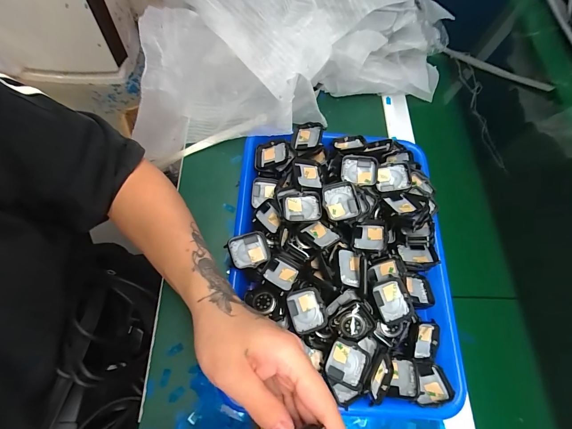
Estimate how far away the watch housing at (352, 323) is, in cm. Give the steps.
Opposite edges: (337, 334), (370, 310)
True size ≈ 4.1 cm
Size in the image = √((370 − 337)² + (334 − 310)²) = 41 px
Focal length ≈ 300 px
Distance = focal length × true size / size in the image = 300 × 4.1 / 41 = 30.0 cm
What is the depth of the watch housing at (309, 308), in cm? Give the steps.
Opposite edges: (300, 289), (313, 332)
True size ≈ 4.6 cm
Size in the image = √((313 − 300)² + (332 − 289)²) = 45 px
Distance = focal length × true size / size in the image = 300 × 4.6 / 45 = 30.7 cm
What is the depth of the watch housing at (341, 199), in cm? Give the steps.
Opposite edges: (341, 182), (341, 221)
True size ≈ 4.3 cm
Size in the image = 221 − 182 = 39 px
Distance = focal length × true size / size in the image = 300 × 4.3 / 39 = 33.1 cm
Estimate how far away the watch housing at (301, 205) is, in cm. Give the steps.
Opposite edges: (282, 207), (320, 207)
True size ≈ 4.3 cm
Size in the image = 320 − 282 = 38 px
Distance = focal length × true size / size in the image = 300 × 4.3 / 38 = 33.9 cm
